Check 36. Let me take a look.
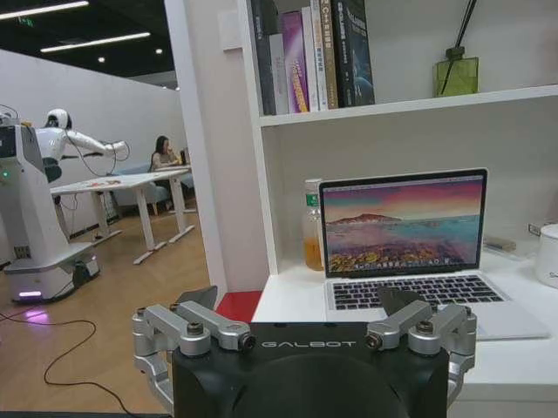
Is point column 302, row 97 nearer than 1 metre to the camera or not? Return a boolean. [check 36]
True
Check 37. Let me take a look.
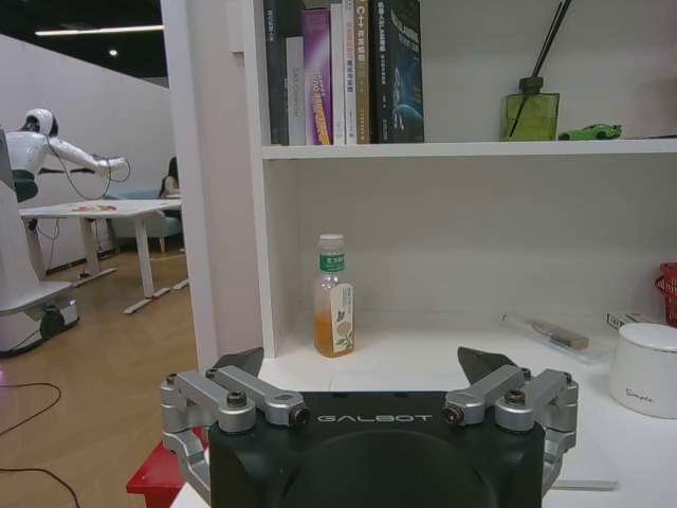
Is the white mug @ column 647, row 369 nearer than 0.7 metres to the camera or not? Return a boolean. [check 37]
True
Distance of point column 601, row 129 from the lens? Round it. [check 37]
~0.6 metres.
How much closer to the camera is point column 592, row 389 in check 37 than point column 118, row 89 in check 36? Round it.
4.6 metres.
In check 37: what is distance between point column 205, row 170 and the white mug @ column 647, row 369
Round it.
~0.8 metres.
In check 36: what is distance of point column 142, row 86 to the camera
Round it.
~5.3 metres.
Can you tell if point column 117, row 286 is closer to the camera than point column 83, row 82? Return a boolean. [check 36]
True
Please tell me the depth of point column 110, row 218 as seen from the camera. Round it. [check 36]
~5.1 metres.
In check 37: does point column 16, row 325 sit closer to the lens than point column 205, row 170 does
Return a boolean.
False
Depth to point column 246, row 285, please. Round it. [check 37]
~0.9 metres.
